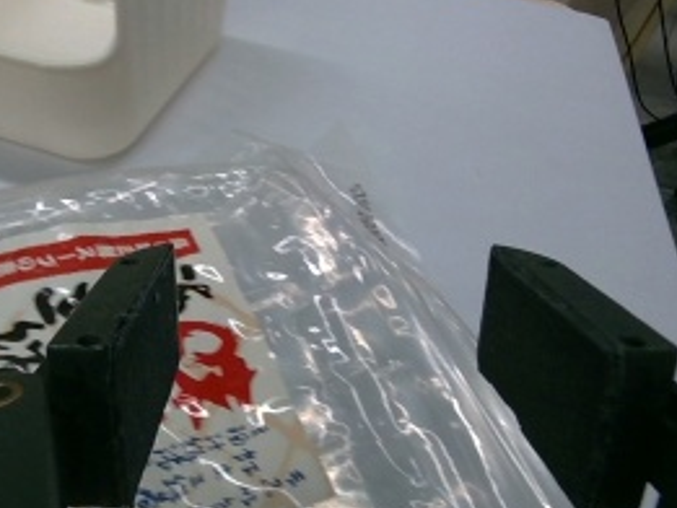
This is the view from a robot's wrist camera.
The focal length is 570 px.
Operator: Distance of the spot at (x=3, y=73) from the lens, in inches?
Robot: About 7.1 inches.
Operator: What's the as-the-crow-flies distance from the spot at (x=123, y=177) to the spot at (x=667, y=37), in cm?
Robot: I get 159.3 centimeters.
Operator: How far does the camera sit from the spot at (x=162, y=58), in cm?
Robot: It's about 21.7 centimeters away.
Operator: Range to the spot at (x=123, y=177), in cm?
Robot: It's roughly 21.5 centimeters from the lens.
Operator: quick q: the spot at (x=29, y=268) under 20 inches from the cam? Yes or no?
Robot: Yes
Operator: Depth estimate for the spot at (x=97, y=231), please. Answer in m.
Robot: The depth is 0.190 meters.
